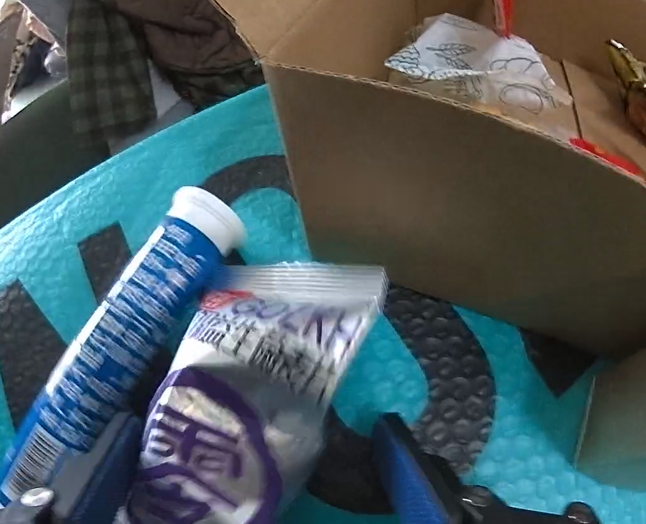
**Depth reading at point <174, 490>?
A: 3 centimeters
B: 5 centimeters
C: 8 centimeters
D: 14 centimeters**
C

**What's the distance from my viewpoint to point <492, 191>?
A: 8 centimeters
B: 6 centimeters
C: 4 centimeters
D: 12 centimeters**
A

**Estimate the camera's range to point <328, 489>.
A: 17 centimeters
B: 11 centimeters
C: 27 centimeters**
B

